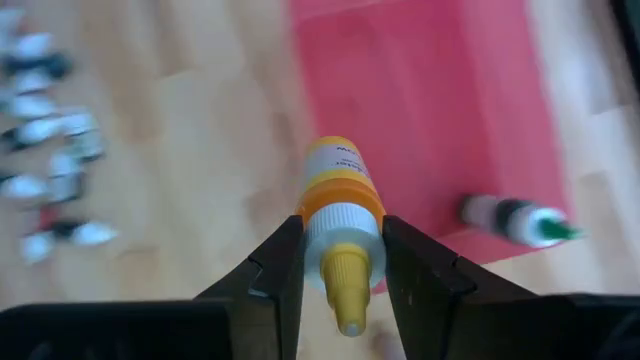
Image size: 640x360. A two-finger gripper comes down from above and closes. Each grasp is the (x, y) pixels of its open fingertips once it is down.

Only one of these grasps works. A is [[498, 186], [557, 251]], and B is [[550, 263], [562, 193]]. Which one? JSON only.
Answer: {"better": "A", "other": "slips"}

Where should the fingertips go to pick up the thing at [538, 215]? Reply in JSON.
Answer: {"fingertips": [[513, 257], [526, 186]]}

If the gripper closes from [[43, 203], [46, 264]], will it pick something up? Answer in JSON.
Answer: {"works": false, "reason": "slips"}

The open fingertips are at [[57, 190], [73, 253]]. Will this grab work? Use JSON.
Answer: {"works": false, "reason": "blocked"}

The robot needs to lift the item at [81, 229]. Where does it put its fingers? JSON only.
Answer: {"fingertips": [[72, 210], [72, 244]]}

